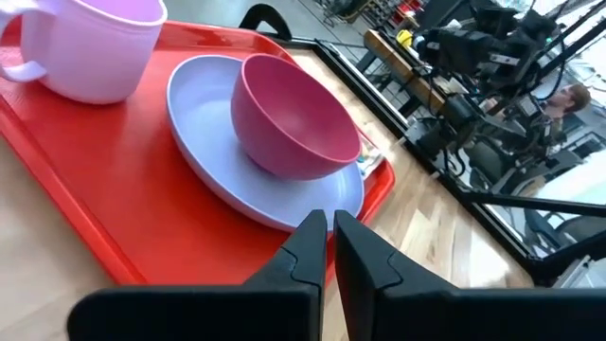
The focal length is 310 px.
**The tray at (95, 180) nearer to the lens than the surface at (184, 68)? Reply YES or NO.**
YES

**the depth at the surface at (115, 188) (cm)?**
22.4 cm

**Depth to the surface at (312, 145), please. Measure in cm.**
36.4 cm

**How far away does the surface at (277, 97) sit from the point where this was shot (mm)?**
361 mm

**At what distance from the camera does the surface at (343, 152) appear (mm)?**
334 mm

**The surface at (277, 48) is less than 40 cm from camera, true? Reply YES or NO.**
NO

